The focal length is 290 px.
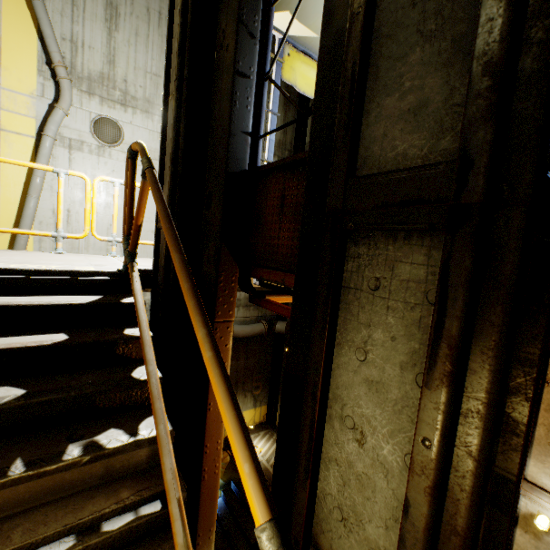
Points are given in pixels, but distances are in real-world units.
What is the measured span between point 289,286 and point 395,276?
175cm

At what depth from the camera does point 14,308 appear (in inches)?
94.4

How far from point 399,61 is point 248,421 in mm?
13400

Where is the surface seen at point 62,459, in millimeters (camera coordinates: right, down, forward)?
(-1276, 1110, 1748)

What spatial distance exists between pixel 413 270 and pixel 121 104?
32.8 ft

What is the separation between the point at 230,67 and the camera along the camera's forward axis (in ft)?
9.46

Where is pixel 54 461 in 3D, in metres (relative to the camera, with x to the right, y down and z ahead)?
(-1.31, 1.11, 1.73)

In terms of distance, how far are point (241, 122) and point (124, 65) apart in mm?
7843

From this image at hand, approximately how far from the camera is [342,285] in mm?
1244

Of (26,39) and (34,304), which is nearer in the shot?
(34,304)

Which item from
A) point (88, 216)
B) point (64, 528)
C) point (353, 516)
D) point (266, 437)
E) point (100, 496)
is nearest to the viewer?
point (353, 516)

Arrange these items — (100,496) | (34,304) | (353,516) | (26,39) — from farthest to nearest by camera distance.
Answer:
1. (26,39)
2. (34,304)
3. (100,496)
4. (353,516)

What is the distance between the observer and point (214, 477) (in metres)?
3.33

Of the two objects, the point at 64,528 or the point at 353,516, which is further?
the point at 64,528

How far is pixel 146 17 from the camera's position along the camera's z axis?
839 cm

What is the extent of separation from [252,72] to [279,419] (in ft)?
10.6

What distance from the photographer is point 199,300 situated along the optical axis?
59.1 inches

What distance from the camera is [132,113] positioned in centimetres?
850

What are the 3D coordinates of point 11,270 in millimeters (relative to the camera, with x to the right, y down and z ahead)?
(-2450, -36, 2726)

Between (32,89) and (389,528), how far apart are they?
10413mm

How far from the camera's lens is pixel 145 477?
196 cm

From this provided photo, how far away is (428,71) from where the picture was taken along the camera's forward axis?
0.97 meters

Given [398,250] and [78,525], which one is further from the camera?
[78,525]
